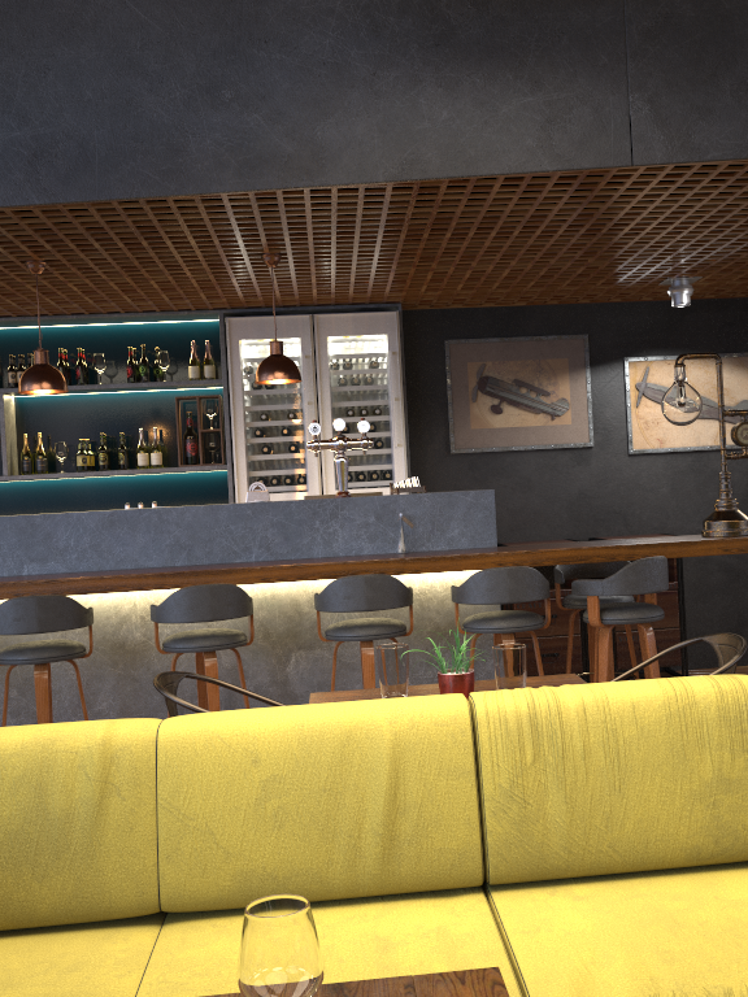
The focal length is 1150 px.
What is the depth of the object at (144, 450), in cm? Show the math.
Opposite edges: (143, 428), (143, 468)
Actual size ≈ 27.6 cm
Apparent size = 468 − 428 = 40 px
Depth = focal length × actual size / apparent size = 1150 × 27.6 / 40 = 793.5 cm
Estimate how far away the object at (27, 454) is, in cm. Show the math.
Opposite edges: (26, 434), (26, 475)
Actual size ≈ 27.8 cm
Apparent size = 475 − 434 = 41 px
Depth = focal length × actual size / apparent size = 1150 × 27.8 / 41 = 779.8 cm
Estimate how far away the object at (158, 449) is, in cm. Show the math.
Opposite edges: (157, 427), (157, 467)
Actual size ≈ 27.3 cm
Apparent size = 467 − 427 = 40 px
Depth = focal length × actual size / apparent size = 1150 × 27.3 / 40 = 784.9 cm
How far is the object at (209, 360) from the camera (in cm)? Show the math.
Opposite edges: (208, 340), (209, 379)
Actual size ≈ 27.1 cm
Apparent size = √((209 − 208)² + (379 − 340)²) = 39 px
Depth = focal length × actual size / apparent size = 1150 × 27.1 / 39 = 799.1 cm
